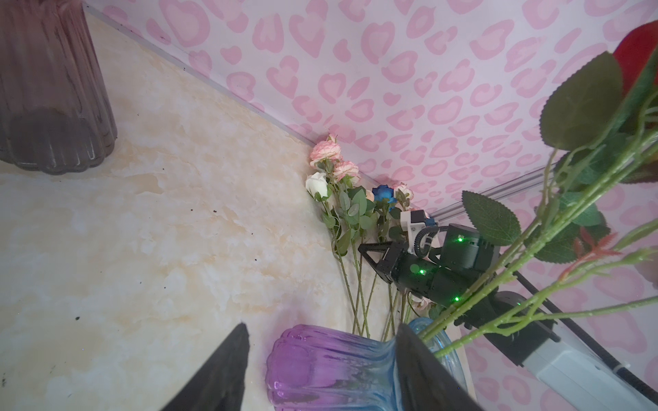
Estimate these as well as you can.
**Suppose the flower at (325,150) gets packed so it sits right over the vase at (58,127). In the photo, does the flower at (325,150) move right or left?
a: left
b: right**
a

**Which way should the camera pan to bring the vase to the centre of the view, right or left?
a: right
b: left**
b

**If the camera may only move in a straight line, which of the flower at (325,150) or the vase is the longer trip to bump?
a: the vase
b: the flower**
b

